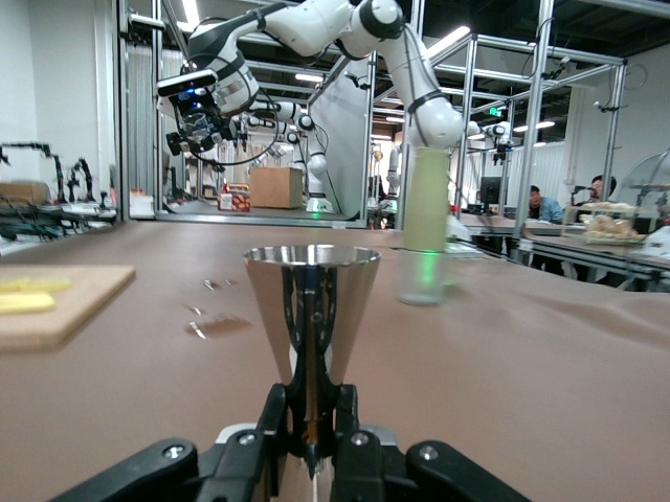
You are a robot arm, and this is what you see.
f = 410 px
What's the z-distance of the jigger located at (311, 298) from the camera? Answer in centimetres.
11.6 cm or so.

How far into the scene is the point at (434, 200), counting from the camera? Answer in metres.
Around 0.592 m.

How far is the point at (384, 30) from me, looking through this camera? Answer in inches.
It's roughly 35.7 in from the lens.

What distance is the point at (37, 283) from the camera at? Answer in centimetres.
52.7 cm from the camera.

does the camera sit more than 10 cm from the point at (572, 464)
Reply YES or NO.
YES

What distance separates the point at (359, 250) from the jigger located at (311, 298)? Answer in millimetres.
The distance is about 40 mm.

